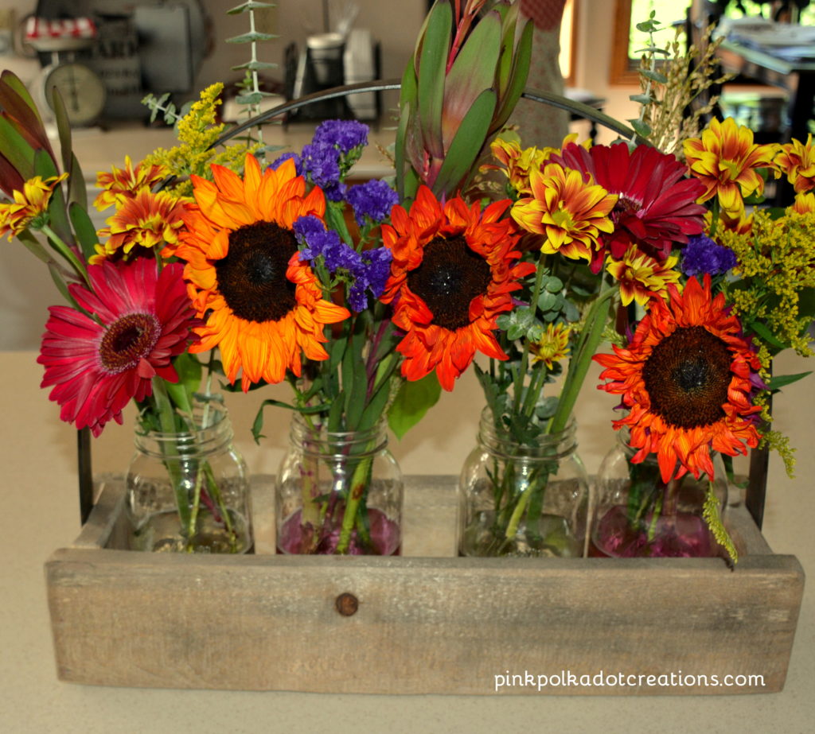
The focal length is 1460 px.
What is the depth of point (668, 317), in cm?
87.2
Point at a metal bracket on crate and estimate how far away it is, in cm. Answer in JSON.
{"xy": [395, 84], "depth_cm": 91.5}
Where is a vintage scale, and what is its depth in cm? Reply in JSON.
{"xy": [67, 67], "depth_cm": 272.8}
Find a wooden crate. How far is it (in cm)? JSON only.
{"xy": [416, 613], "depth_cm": 96.3}
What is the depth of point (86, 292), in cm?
90.8
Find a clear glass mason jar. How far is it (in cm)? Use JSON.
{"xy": [189, 488], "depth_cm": 100.5}
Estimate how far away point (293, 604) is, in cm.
96.3
